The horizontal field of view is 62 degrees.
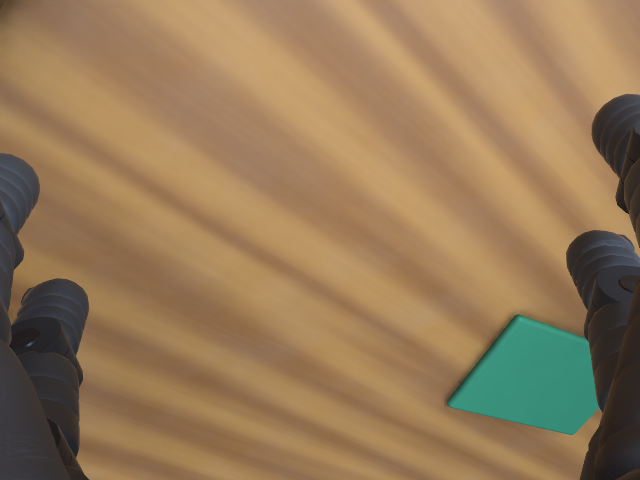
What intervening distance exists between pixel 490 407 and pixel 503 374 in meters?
0.04

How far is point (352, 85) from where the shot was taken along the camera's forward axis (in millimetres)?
285

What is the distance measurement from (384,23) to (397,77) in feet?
0.10

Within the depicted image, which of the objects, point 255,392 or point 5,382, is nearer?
point 5,382

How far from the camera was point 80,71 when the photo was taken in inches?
9.86

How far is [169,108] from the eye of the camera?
26.9 cm

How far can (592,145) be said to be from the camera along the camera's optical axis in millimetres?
343

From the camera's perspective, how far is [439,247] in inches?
14.04

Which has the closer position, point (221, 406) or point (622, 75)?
point (622, 75)

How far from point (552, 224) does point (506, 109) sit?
0.10m

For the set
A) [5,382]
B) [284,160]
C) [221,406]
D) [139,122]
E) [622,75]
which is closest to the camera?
[5,382]

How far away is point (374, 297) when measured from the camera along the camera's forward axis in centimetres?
36.6

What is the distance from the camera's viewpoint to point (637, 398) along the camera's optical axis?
2.06 inches

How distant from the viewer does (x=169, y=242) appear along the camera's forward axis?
1.008 ft

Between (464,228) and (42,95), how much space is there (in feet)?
0.85

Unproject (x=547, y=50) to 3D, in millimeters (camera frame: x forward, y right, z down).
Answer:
(302, 130, -108)

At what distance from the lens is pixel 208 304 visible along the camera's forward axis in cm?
33.6

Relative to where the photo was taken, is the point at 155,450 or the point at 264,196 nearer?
the point at 264,196

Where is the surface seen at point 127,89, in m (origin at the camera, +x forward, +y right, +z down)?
(0.259, -0.095, -0.074)

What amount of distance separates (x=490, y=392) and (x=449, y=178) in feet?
0.68

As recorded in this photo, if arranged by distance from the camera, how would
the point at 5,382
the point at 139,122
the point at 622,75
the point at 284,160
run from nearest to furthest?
the point at 5,382 → the point at 139,122 → the point at 284,160 → the point at 622,75

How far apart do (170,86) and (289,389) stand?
0.23m

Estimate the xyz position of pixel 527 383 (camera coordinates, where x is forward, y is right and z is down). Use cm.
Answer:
(44.3, 17.4, 12.0)
